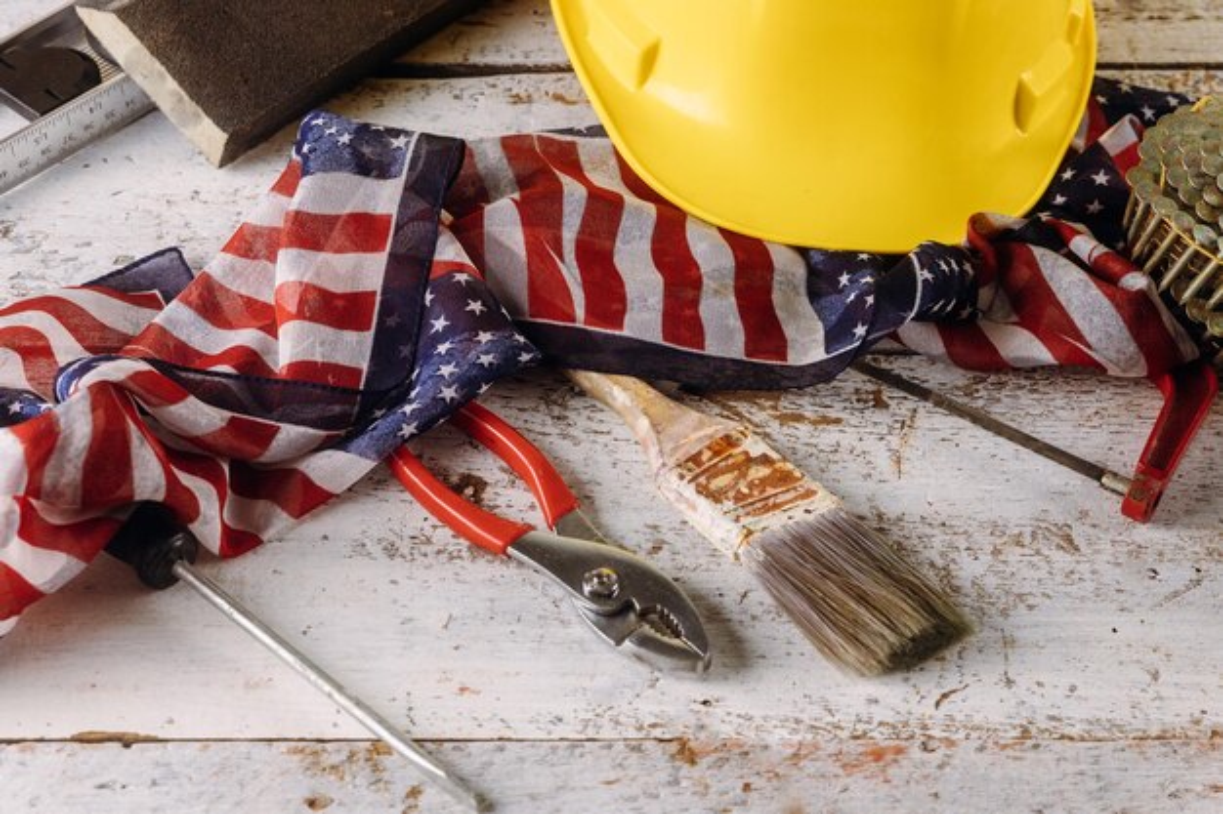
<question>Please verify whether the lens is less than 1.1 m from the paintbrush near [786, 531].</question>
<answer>yes</answer>
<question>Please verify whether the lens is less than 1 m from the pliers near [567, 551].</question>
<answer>yes</answer>
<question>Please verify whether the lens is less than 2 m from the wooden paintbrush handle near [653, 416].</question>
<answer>yes</answer>
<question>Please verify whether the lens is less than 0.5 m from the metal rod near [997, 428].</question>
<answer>no</answer>
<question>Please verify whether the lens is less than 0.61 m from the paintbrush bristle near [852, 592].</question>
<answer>no</answer>
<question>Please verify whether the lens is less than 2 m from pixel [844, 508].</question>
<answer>yes</answer>
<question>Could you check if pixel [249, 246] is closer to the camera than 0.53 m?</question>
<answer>no</answer>
